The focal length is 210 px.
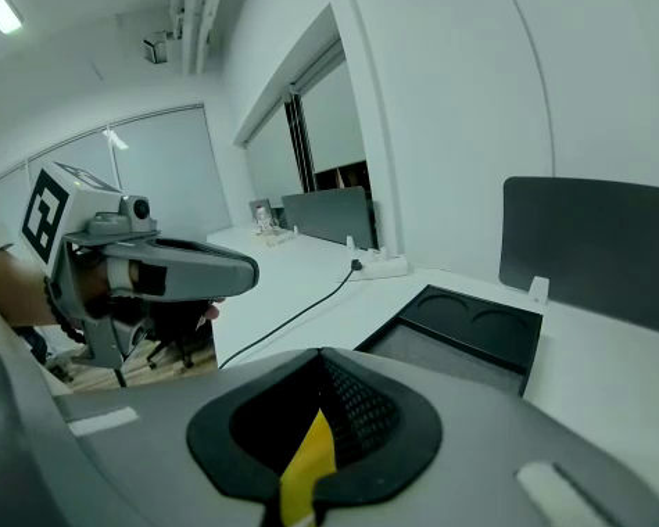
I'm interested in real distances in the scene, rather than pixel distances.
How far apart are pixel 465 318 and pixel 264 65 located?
1.702 meters

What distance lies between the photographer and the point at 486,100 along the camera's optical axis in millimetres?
349

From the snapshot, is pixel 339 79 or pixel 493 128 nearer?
pixel 493 128

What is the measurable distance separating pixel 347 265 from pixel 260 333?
0.373m

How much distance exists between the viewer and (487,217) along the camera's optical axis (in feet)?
1.554

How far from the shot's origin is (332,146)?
112.8 cm

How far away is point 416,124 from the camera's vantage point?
1.719ft

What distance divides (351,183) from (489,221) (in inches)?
31.24

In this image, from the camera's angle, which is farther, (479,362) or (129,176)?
(129,176)

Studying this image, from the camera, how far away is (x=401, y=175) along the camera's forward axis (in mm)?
648

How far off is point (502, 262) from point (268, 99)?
1.756 meters

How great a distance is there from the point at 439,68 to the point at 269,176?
72.74 inches

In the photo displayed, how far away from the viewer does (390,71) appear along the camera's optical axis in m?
0.498

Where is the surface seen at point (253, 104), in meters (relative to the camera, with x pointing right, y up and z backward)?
(-0.615, 1.289, -1.369)

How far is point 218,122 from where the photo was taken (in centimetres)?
206.5

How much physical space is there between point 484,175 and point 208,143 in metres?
2.780

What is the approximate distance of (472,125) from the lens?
0.407 meters

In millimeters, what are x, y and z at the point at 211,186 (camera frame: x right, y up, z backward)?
(-1441, 930, -2238)

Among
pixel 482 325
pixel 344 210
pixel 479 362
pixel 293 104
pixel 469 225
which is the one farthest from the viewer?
pixel 293 104

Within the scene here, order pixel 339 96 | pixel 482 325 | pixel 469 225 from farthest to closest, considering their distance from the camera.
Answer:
pixel 339 96
pixel 469 225
pixel 482 325

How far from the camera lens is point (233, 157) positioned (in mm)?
2282

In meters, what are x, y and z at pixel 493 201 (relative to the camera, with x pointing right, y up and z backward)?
(0.420, 0.150, -0.447)

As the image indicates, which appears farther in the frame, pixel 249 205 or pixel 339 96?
pixel 249 205
